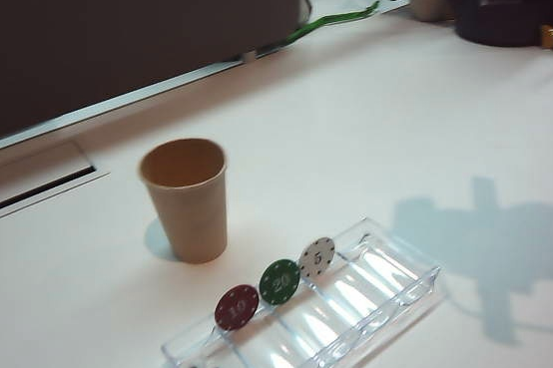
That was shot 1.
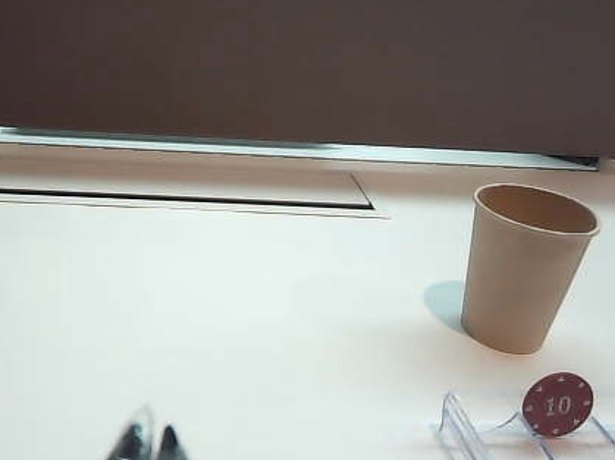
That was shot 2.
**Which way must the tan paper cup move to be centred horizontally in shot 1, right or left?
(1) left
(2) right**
2

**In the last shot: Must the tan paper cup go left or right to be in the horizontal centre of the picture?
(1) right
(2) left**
2

